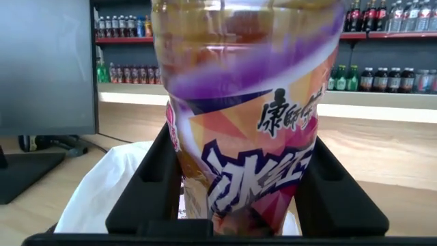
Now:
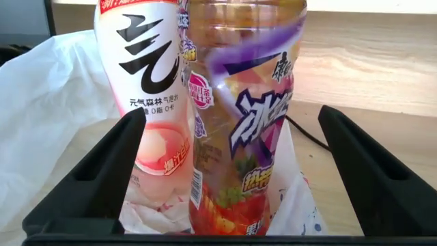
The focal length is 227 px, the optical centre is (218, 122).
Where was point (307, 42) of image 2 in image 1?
hidden
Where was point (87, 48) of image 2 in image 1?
[136, 153]
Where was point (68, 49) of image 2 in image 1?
[123, 156]
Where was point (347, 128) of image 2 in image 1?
on the gripper
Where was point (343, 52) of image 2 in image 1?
[337, 133]
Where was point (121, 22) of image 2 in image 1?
hidden
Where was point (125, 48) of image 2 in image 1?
hidden
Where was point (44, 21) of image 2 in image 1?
[92, 116]
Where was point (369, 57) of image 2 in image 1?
[359, 138]
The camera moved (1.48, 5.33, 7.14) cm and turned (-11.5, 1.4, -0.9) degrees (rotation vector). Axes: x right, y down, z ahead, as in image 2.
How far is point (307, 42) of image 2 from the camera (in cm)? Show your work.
In image 1: hidden, so can't triangulate
Depth by eye ≈ 38.4 cm
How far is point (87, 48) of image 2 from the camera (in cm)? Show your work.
In image 1: (136, 153)
Lens distortion: small
Without the rotation = (136, 153) rotated by (11.5, -1.4, 0.9) degrees = (130, 106)
Parallax in y = 106 - 48 = 58 px
Pixels from centre = 106 - 122 = -16 px
Depth = (focal length * move down - pixels from centre * move ahead) / parallax = (227 * 5.33 - (-16) * 7.14) / 58 = (1209.91 - (-114.24)) / 58 = 1324.15 / 58 = 22.8 cm
